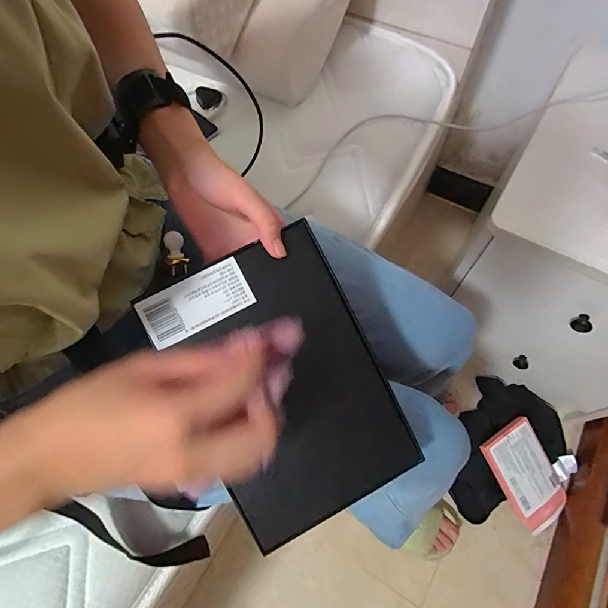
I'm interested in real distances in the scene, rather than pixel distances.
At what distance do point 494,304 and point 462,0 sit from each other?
1.680ft

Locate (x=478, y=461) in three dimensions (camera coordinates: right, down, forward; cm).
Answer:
(35.9, 32.5, 78.3)

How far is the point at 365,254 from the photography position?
44.7cm

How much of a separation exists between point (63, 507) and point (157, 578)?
11.9 cm

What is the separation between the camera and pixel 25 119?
20.4cm

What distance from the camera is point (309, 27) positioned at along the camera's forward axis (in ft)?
1.887

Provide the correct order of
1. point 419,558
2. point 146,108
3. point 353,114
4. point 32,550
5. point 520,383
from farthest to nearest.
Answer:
point 520,383 → point 419,558 → point 353,114 → point 32,550 → point 146,108

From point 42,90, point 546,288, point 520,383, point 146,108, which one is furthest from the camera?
point 520,383

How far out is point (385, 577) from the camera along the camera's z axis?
2.470 ft

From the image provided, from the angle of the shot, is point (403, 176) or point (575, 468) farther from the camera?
point (575, 468)

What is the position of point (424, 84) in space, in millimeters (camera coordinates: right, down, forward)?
(212, -386, 670)

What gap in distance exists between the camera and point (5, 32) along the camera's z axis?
0.177 metres

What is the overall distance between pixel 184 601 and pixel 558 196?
1027mm

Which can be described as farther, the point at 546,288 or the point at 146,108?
the point at 546,288

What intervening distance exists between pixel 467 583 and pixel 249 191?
85.1 centimetres

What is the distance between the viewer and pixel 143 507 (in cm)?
40.7

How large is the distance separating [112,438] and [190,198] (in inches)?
8.13

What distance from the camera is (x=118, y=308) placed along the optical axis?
1.035 ft

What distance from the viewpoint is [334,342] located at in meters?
0.329

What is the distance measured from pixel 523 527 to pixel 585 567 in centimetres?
10.6

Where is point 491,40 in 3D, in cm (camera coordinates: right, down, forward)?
(38.2, -53.9, 77.8)

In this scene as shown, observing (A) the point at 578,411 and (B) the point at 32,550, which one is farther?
(A) the point at 578,411

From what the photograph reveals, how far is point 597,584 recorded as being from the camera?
26.20 inches
